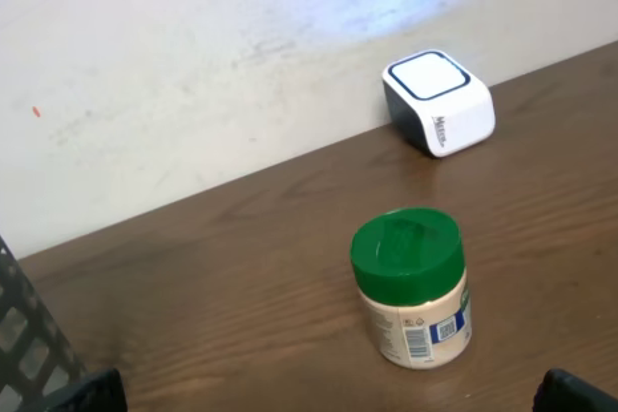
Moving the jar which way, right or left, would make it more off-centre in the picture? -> right
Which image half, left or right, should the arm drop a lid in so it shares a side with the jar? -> right
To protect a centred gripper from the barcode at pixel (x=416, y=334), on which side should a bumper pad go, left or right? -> right
